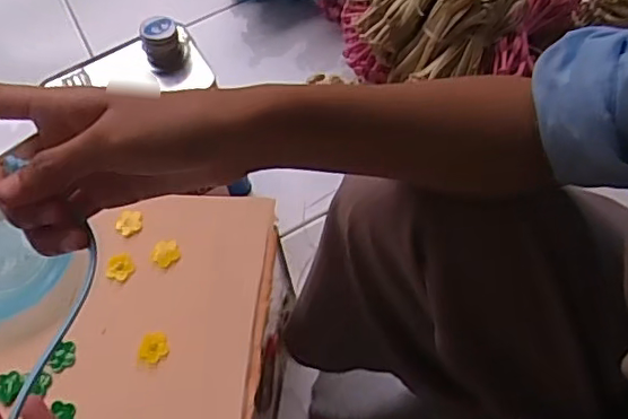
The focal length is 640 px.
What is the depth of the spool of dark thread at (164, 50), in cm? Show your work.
Edge pixels: (164, 16), (164, 76)
Physical span ~ 6.4 cm
Apparent span = 76 - 16 = 60 px
Depth = focal length * physical span / apparent span = 640 * 6.4 / 60 = 68.3 cm
